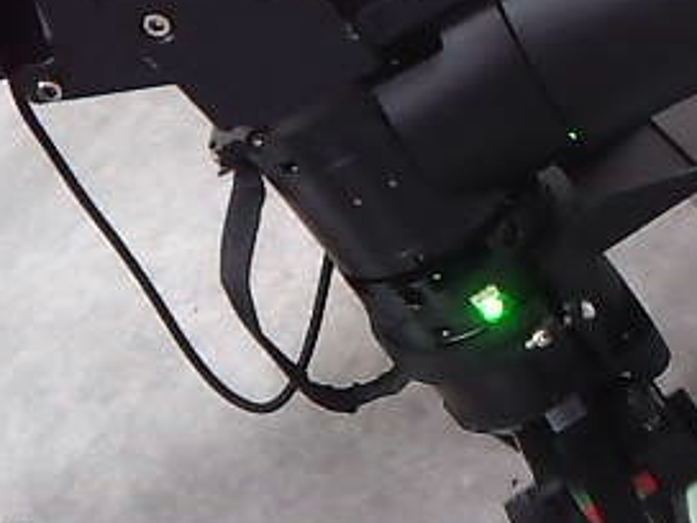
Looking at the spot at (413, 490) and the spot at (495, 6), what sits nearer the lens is the spot at (495, 6).
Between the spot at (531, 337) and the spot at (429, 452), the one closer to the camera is the spot at (531, 337).
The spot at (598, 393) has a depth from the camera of 30.5 cm.
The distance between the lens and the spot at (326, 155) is 25.1 cm.
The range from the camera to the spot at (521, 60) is 23.5 cm.
